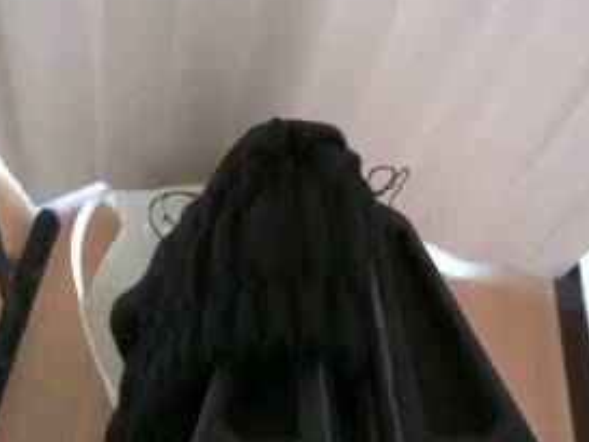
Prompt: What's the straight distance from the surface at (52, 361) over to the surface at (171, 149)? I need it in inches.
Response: It comes to 15.2 inches.

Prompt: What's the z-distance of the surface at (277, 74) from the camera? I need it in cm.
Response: Around 100.0 centimetres.

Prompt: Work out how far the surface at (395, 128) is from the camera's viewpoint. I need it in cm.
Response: 106.9 centimetres.

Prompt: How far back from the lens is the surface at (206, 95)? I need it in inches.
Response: Looks like 41.3 inches.

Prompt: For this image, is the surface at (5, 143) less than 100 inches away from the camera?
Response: yes

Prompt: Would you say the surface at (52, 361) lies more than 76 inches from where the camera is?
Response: no

